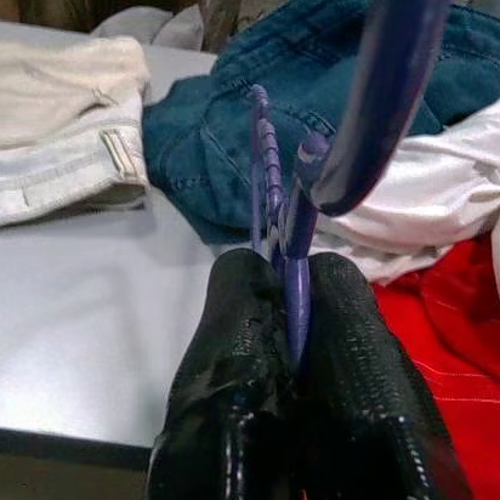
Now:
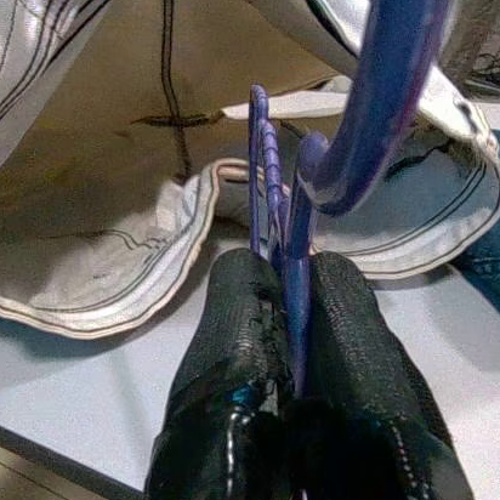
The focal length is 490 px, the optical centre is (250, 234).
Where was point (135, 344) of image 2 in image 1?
out of view
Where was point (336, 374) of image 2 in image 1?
on the gripper
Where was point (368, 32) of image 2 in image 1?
on the gripper
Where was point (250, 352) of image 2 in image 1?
on the gripper
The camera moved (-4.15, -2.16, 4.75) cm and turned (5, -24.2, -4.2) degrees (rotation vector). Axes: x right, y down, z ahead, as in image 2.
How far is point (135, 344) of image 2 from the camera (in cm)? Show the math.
Match in image 1: out of view, so can't triangulate
Depth ≈ 25.1 cm
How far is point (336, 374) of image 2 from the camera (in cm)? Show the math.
Match in image 1: it moves with the camera, so can't triangulate
Depth ≈ 6.2 cm
